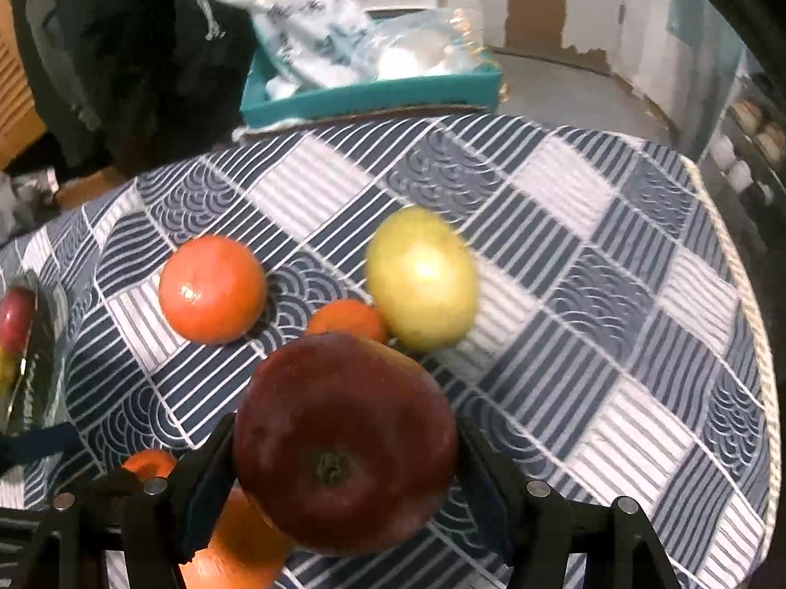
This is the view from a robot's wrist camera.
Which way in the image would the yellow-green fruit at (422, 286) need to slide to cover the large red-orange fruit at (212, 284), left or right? Left
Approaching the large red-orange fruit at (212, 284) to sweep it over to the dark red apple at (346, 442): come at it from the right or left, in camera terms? Left
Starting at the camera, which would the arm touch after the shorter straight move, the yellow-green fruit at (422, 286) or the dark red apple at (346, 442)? The dark red apple
